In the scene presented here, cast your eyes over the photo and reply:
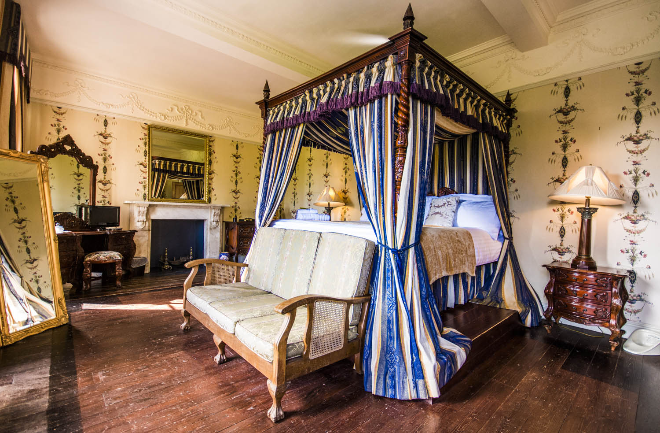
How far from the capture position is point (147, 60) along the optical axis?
416 cm

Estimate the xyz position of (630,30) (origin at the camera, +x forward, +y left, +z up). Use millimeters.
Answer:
(2895, -2899, 1794)

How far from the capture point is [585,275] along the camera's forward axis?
9.14 feet

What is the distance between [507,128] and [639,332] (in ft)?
7.79

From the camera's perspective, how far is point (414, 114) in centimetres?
205

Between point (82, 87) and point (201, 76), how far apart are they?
5.80 ft

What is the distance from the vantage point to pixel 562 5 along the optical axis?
312 centimetres

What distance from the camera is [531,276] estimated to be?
3.55 meters

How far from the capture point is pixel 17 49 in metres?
2.95

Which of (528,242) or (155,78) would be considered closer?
(528,242)

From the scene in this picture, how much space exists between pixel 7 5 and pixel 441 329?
15.6 feet

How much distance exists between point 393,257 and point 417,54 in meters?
1.40

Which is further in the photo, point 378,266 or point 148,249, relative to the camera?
point 148,249

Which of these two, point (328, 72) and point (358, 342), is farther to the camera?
point (328, 72)

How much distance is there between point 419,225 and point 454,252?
31.4 inches

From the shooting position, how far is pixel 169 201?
5523mm

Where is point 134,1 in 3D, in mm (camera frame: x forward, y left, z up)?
(2928, 1903, 2098)

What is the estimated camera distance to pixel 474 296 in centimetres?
317

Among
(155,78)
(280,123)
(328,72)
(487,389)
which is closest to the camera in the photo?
(487,389)

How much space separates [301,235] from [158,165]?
415cm

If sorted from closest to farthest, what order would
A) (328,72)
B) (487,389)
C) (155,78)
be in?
1. (487,389)
2. (328,72)
3. (155,78)

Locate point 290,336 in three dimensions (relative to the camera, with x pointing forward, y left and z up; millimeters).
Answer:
(1683, 221, -671)

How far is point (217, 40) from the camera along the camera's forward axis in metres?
3.50
